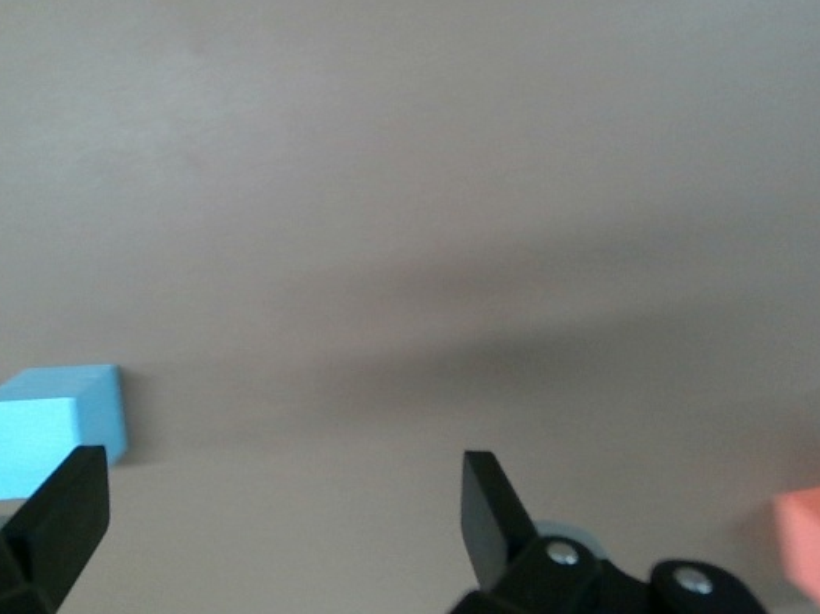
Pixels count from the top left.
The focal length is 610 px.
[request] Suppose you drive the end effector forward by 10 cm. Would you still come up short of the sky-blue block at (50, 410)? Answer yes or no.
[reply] yes
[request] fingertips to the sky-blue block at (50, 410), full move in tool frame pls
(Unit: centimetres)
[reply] left 14.6, down 5.6, forward 17.2
